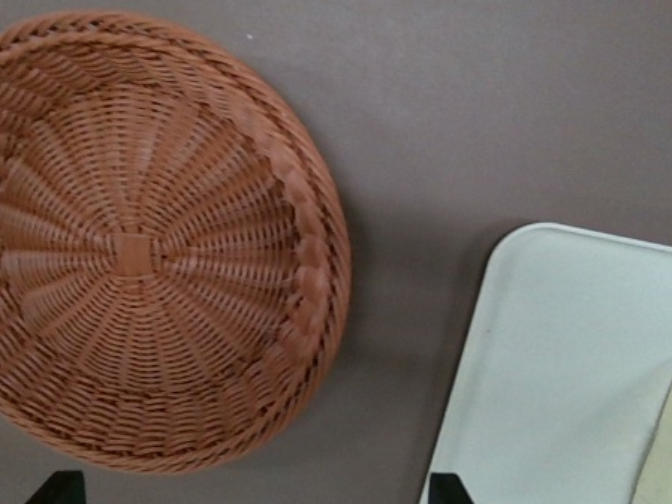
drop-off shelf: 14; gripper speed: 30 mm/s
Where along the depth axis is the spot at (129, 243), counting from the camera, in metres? 0.394 m
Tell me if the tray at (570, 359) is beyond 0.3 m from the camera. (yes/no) yes
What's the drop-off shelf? The drop-off shelf is 14.
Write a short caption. Woven basket beside a pale tray
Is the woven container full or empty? Empty
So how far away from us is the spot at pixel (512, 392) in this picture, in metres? 0.401 m
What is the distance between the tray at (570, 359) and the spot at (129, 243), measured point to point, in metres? 0.309 m
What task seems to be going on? Unclear, perhaps tabletop pick-and-place
